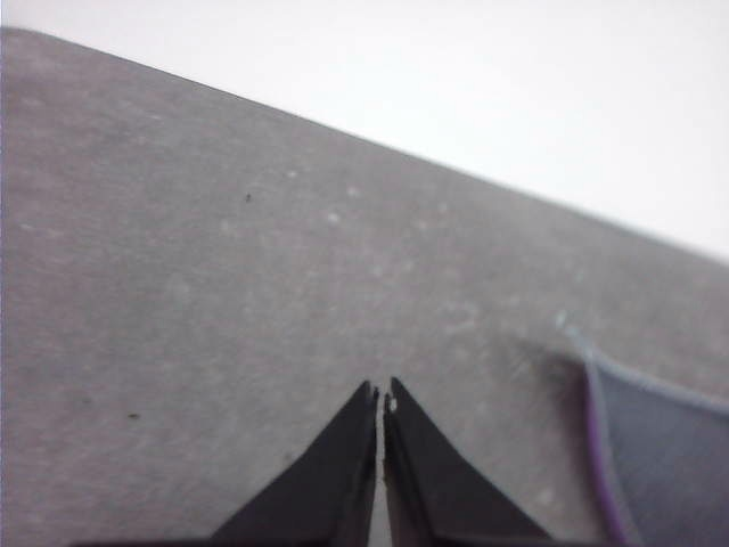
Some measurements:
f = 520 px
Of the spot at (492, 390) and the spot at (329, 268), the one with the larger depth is the spot at (329, 268).
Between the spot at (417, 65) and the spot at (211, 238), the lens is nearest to the spot at (211, 238).
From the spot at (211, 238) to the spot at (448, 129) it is 17 inches.
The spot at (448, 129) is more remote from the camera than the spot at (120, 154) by 11 inches.
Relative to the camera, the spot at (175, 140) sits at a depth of 20 inches.
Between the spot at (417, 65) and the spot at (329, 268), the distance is 15 inches.
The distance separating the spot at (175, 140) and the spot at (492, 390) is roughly 15 inches.
